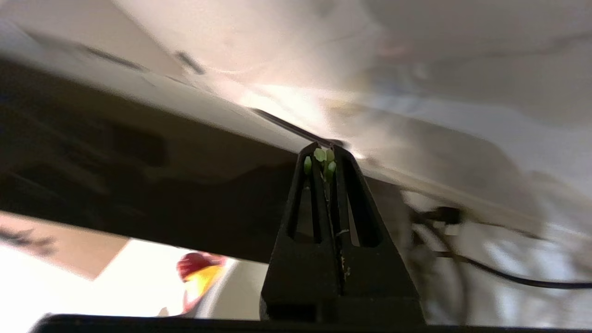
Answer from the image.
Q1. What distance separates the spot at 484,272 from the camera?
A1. 375 millimeters

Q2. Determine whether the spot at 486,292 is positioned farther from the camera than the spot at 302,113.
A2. No

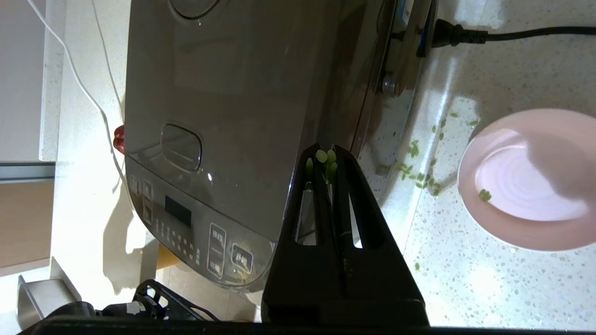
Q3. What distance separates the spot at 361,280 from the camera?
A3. 73 millimeters

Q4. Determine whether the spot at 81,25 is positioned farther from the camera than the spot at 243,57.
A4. Yes

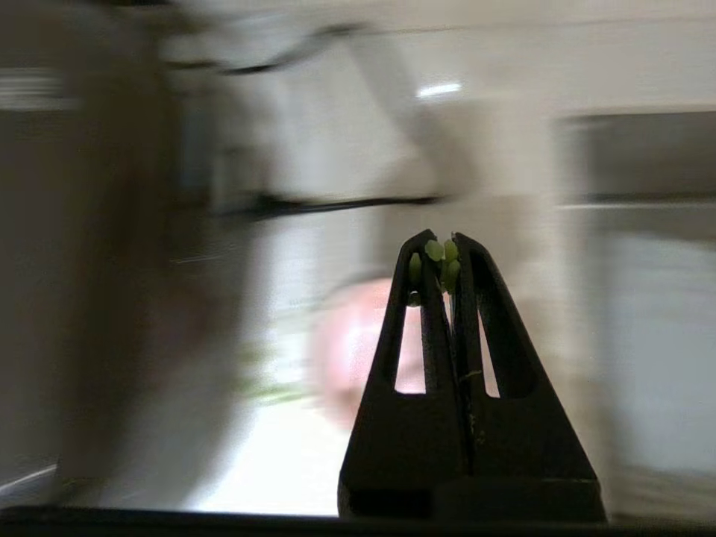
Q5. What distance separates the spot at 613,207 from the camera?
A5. 451 millimeters

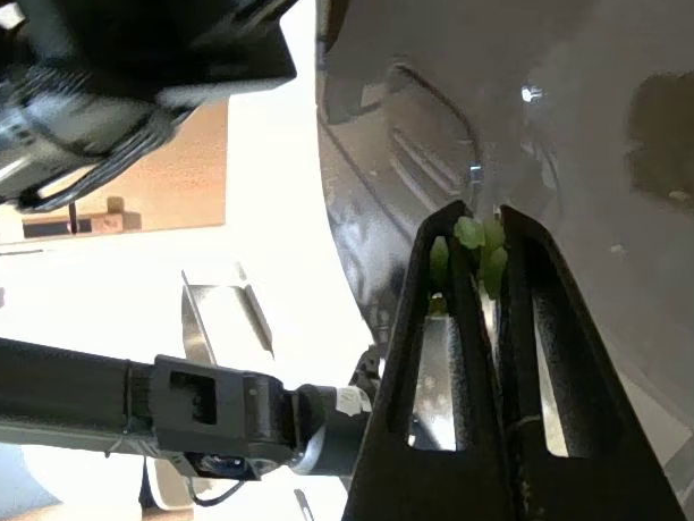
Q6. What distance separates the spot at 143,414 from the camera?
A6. 587 millimeters

